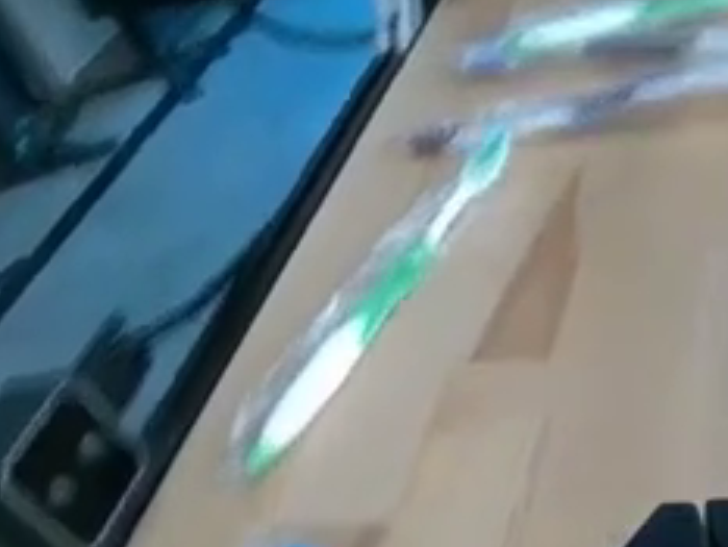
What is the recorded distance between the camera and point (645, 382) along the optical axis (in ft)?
1.034

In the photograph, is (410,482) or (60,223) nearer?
(410,482)

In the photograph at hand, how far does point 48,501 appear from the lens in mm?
332

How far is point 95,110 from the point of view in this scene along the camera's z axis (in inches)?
115.48

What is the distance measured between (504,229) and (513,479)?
130 mm

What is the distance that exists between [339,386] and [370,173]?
0.452 feet

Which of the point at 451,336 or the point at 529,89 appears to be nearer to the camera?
the point at 451,336

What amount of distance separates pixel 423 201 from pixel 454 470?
0.152 meters

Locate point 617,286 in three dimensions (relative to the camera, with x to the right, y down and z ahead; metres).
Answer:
(0.090, 0.004, 0.356)

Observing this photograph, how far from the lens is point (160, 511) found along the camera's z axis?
356 mm

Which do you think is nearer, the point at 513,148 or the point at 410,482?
the point at 410,482

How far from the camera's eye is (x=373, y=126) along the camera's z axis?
1.687ft

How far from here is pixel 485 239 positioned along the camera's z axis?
0.407 meters

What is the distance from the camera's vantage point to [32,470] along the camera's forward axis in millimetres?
331

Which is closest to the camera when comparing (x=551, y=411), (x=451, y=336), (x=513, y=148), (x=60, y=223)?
(x=551, y=411)

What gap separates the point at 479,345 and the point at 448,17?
276 mm

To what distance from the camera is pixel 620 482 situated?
0.288 meters

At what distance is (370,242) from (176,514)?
0.140 metres

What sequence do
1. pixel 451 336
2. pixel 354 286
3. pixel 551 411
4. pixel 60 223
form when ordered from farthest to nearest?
pixel 60 223 → pixel 354 286 → pixel 451 336 → pixel 551 411

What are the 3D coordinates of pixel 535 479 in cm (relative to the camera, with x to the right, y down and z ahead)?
(5.2, 6.2, 30.2)

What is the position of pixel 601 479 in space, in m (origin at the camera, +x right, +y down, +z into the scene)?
(0.070, 0.061, 0.292)

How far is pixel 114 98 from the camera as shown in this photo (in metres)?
2.971

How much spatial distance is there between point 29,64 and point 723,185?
2.743 m
